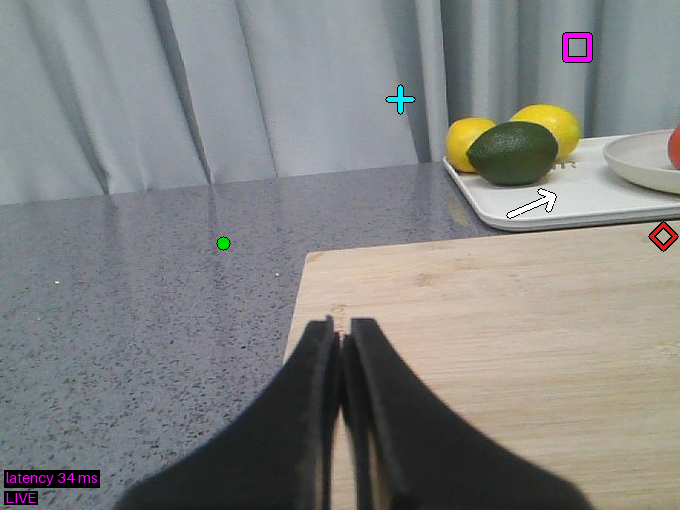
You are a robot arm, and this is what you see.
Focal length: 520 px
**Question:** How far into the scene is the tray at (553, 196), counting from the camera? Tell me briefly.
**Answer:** Approximately 0.50 m.

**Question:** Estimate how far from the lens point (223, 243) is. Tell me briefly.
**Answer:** About 0.48 m from the camera.

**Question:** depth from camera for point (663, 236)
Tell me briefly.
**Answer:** Maybe 0.35 m.

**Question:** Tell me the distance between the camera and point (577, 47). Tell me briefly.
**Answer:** About 0.65 m.

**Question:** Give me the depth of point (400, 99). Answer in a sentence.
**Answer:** The depth is 0.66 m.

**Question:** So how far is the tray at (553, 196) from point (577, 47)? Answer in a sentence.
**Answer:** I get 0.27 m.

